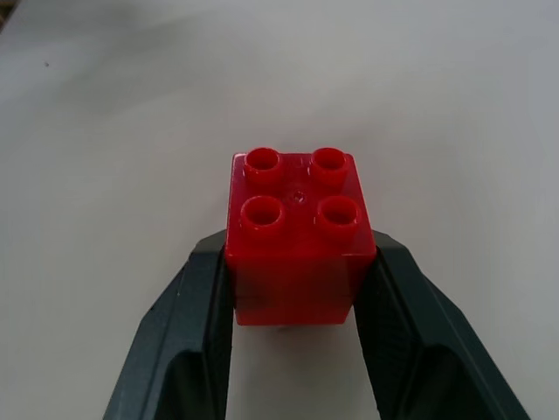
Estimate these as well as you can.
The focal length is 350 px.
What distance is the red cube at pixel x=299, y=236 from the camera at? Answer in inches.

3 inches

please estimate depth for the point at x=357, y=236
Answer in inches.

3 inches

What's the z-distance of the point at x=287, y=303 from the camera? Answer in inches.

3 inches

Say the depth of the point at x=347, y=226. Answer in inches.

3 inches

